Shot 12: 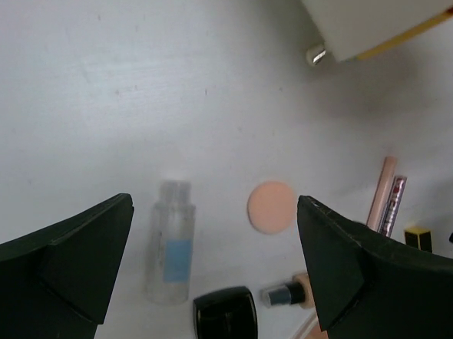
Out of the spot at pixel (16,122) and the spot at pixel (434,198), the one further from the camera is the spot at pixel (434,198).
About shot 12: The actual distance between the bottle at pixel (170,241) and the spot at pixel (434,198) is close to 0.379 m.
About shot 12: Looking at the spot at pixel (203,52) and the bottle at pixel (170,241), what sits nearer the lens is the bottle at pixel (170,241).
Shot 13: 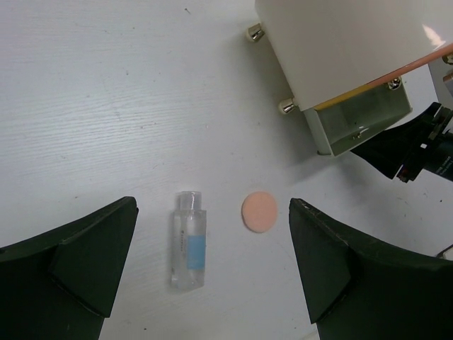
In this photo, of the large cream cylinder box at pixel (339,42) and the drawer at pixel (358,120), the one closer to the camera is the large cream cylinder box.
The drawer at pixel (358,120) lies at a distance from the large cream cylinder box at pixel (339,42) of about 0.243 m.
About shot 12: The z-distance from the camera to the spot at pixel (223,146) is 0.331 m.
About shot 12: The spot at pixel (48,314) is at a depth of 0.081 m.
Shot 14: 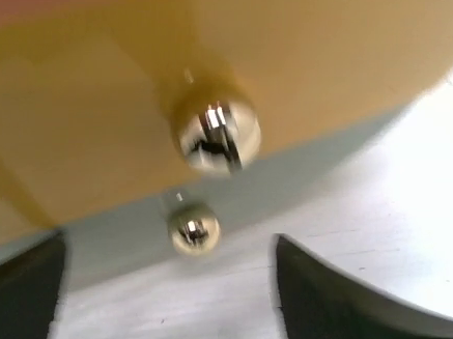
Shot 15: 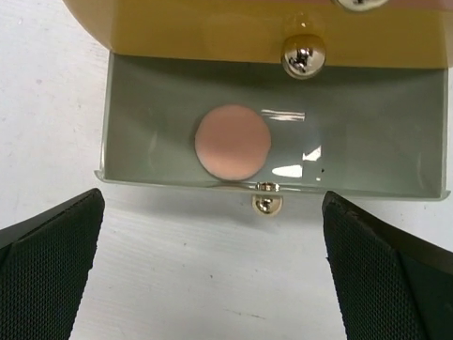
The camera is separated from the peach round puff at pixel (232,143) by 0.282 m.
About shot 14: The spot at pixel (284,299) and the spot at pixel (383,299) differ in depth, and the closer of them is the spot at pixel (383,299).
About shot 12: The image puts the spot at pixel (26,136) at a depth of 0.274 m.
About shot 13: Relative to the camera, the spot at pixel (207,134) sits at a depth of 0.400 m.
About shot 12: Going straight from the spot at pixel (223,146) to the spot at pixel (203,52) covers 0.102 m.
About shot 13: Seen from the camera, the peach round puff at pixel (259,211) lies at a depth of 0.415 m.
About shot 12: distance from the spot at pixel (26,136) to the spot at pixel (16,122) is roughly 0.015 m
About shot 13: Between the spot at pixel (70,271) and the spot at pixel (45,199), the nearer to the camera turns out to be the spot at pixel (70,271).
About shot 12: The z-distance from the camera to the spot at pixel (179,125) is 0.316 m.
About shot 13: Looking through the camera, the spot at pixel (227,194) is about 0.402 m away.
